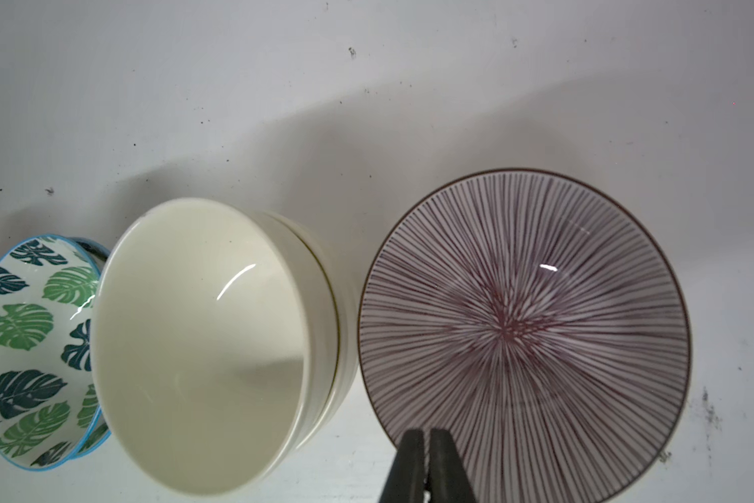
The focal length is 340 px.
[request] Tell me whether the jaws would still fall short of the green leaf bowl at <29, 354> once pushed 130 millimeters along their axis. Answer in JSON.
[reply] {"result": false}
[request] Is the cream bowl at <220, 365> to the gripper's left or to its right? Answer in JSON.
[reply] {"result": "left"}
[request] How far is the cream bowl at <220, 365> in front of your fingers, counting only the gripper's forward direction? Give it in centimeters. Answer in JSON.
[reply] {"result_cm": 7.6}
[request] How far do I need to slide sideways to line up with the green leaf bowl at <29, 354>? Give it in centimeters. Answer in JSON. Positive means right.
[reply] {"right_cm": -25.9}
